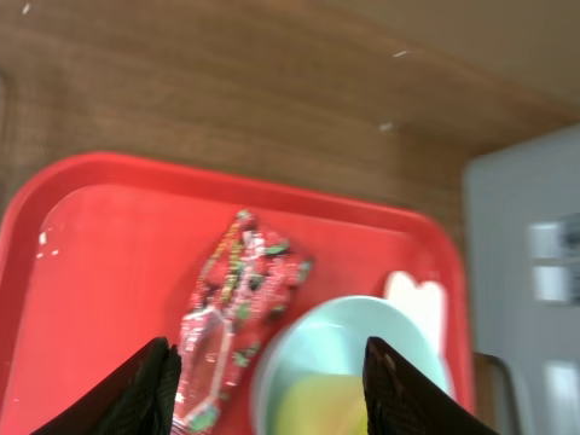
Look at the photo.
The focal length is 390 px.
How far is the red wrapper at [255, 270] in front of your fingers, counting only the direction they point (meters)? 0.131m
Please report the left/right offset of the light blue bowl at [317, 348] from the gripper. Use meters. 0.028m to the right
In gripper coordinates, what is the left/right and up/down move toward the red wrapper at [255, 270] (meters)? 0.009m to the left / 0.062m down
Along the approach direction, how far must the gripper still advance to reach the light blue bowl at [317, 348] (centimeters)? 10.4cm
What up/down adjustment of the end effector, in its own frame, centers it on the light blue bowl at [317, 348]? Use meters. 0.100m down
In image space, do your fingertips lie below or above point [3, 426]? above
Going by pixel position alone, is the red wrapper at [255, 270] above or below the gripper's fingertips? above
